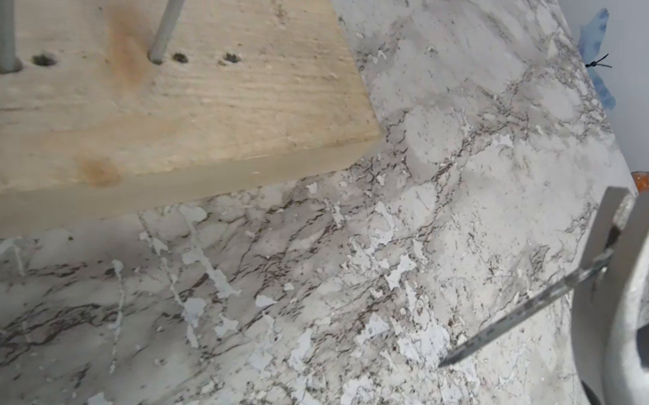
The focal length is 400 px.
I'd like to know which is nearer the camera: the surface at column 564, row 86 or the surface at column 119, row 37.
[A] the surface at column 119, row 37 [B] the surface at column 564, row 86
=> [A]
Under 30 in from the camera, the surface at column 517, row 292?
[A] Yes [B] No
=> [A]
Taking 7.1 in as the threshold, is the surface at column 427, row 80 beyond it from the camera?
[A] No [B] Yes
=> [B]
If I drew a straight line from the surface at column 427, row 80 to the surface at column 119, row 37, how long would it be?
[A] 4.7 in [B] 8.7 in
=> [B]
